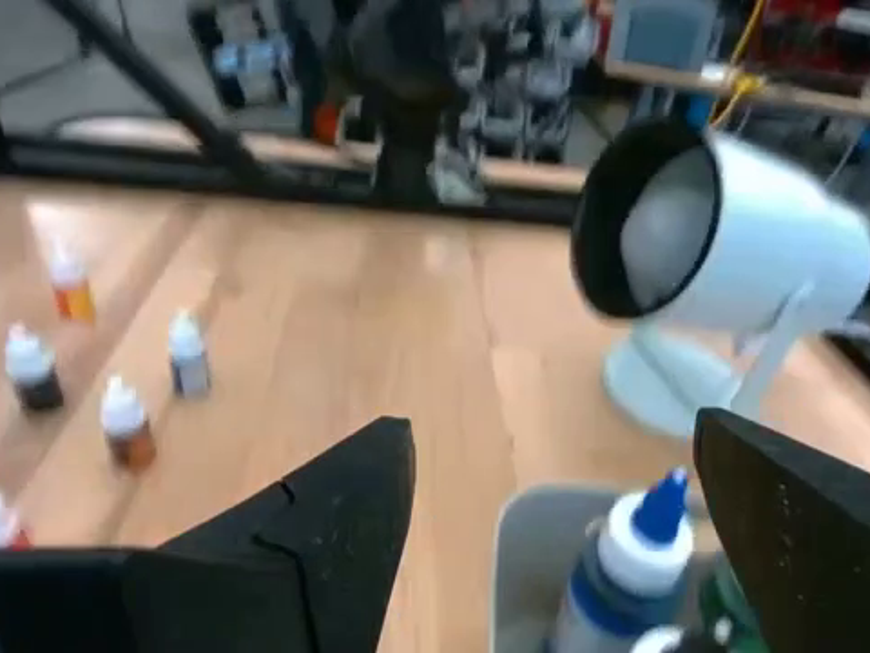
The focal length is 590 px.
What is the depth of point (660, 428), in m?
0.37
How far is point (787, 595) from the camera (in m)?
0.08
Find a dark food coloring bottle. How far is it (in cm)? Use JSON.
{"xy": [29, 354], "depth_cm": 29.1}
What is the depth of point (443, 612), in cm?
25.6
